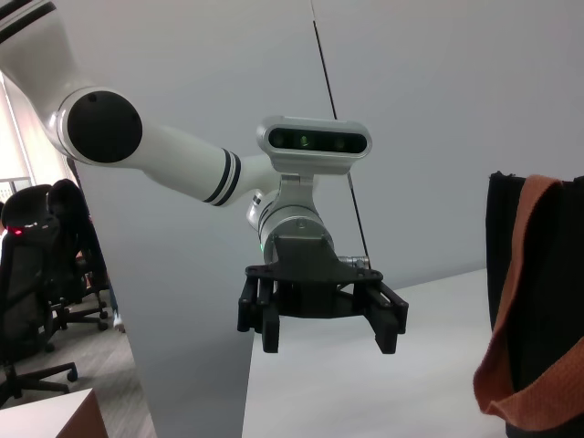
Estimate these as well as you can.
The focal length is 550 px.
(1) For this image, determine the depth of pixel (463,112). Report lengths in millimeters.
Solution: 833mm
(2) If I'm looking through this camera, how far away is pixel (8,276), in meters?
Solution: 2.449m
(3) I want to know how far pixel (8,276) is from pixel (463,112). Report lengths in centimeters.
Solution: 225.4cm
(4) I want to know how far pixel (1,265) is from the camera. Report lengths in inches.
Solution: 95.4in
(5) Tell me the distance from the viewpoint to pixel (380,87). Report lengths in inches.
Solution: 32.4in
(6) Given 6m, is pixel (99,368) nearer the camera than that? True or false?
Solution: True
